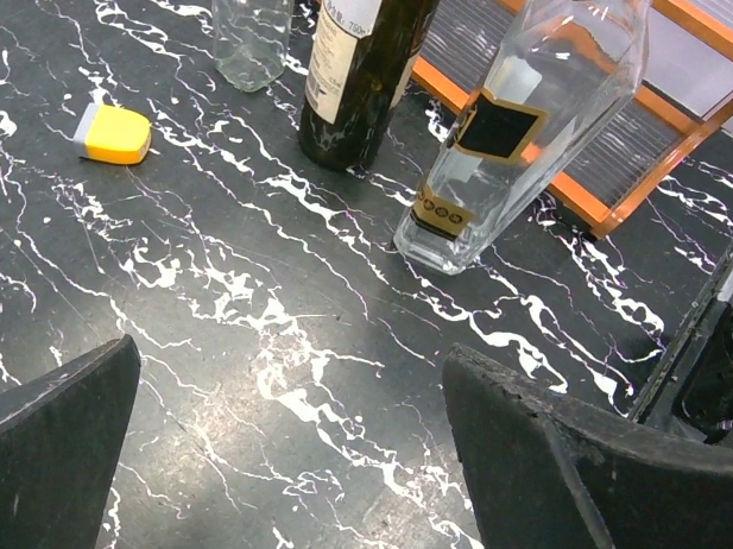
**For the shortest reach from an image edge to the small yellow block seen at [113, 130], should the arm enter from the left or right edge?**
left

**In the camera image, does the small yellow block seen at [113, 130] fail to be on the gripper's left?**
no

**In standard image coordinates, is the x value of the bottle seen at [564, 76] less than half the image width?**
no

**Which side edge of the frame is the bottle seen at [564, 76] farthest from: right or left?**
left

